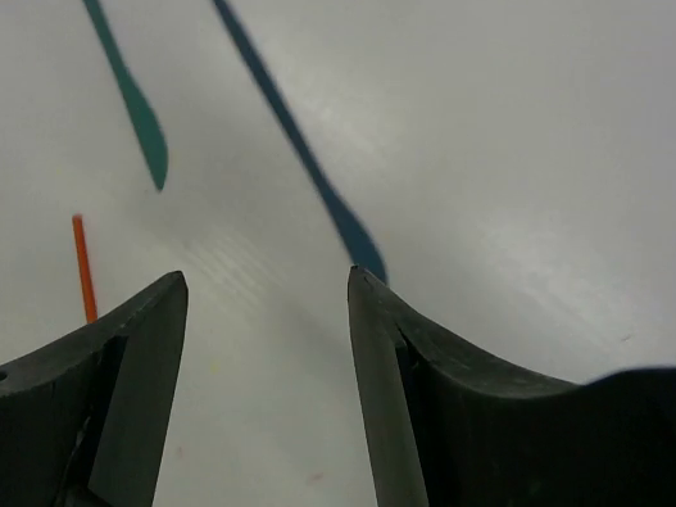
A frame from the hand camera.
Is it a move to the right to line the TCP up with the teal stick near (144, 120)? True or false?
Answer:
false
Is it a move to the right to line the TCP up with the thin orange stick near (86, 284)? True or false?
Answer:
false
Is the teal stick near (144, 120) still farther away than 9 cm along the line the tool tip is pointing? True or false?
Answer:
true
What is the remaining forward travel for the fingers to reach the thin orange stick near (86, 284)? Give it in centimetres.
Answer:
Approximately 6.6 cm.
